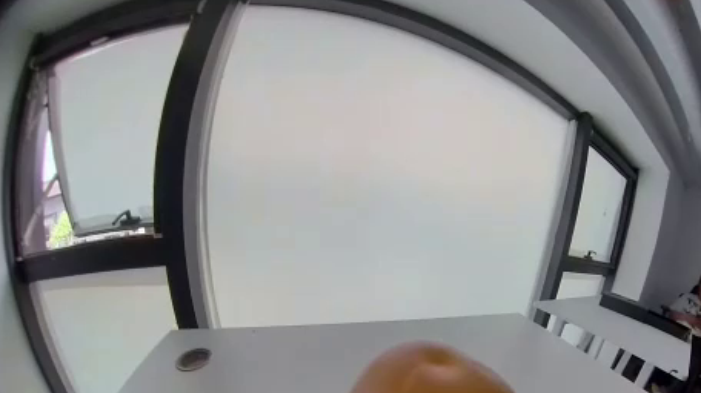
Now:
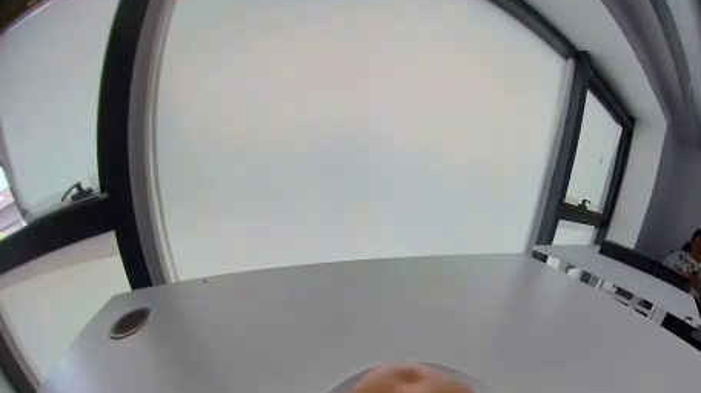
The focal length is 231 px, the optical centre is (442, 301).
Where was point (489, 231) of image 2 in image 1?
[496, 285]
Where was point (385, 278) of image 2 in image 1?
[394, 342]
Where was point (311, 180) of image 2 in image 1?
[338, 243]
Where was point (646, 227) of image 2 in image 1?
[652, 274]
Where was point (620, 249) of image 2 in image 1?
[619, 301]
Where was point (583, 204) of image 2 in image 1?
[589, 256]
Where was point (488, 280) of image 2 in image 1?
[478, 344]
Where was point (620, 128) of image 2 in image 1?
[624, 179]
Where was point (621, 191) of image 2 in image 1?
[627, 239]
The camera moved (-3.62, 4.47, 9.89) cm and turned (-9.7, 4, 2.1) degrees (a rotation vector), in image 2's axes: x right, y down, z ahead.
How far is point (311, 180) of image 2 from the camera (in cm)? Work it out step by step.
In image 1: (338, 243)
Lens distortion: too large to triangulate
Depth by eye ≈ 57.0 cm
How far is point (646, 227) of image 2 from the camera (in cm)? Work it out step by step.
In image 1: (652, 274)
Lens distortion: too large to triangulate
Depth by eye ≈ 138.8 cm
